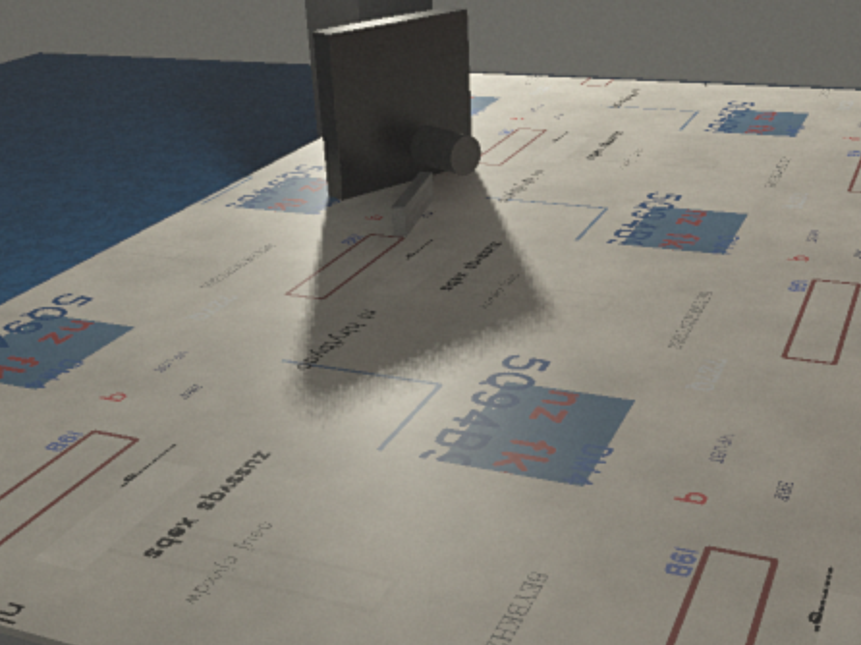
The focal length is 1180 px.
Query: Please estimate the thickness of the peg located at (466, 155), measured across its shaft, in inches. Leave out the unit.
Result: 1.2
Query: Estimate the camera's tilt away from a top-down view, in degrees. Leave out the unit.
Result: 67
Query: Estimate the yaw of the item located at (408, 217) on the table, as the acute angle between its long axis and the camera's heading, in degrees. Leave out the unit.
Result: 14
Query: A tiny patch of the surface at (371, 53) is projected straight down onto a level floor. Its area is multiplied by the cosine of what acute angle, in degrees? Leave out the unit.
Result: 90
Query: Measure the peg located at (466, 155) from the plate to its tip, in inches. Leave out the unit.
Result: 2.0
